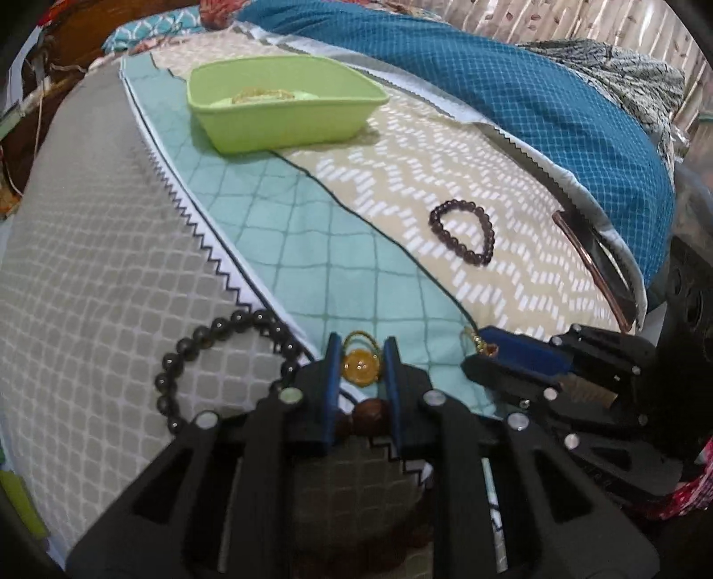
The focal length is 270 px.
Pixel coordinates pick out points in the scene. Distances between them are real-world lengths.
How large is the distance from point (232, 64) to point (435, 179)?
26.2 centimetres

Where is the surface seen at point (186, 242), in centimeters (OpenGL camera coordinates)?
(-9.4, 2.2, -12.8)

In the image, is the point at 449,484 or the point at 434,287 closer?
the point at 449,484

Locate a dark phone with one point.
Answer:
(597,263)

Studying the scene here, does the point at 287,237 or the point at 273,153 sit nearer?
the point at 287,237

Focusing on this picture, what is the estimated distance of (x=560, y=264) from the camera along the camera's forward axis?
0.666 ft

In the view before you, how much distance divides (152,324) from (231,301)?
0.042 m

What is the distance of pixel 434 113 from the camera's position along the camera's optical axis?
31.0 cm

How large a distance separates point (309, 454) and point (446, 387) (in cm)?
7.7

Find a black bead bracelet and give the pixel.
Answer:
(214, 332)

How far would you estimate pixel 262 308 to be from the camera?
11.9 centimetres

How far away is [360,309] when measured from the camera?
13.1 cm

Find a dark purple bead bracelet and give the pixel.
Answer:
(464, 236)

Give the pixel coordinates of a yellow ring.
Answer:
[361,364]

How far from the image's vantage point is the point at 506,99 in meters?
0.287

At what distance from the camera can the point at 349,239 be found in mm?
154

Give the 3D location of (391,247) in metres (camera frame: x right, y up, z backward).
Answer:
(0.018, 0.021, -0.158)

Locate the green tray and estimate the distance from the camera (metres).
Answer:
(285, 120), 0.171 metres

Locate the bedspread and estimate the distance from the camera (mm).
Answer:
[312,250], 143 mm

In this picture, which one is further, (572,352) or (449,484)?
(572,352)

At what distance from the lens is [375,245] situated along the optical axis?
15.6 cm

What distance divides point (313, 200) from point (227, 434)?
141 mm

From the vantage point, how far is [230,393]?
97mm
